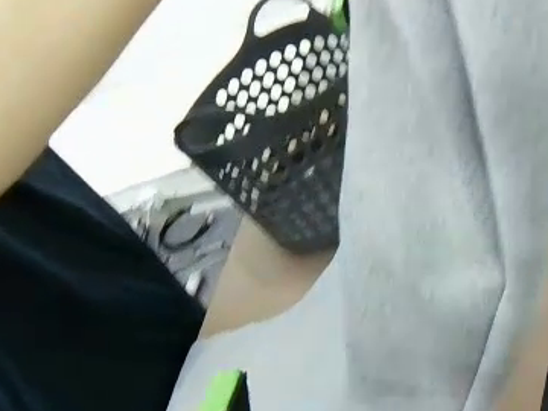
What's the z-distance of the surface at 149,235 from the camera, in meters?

Roughly 2.578 m.

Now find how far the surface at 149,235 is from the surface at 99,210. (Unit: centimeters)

Roughly 196.9 cm.

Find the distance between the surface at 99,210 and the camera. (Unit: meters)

Roughly 0.651 m.

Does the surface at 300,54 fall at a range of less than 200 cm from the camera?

Yes.

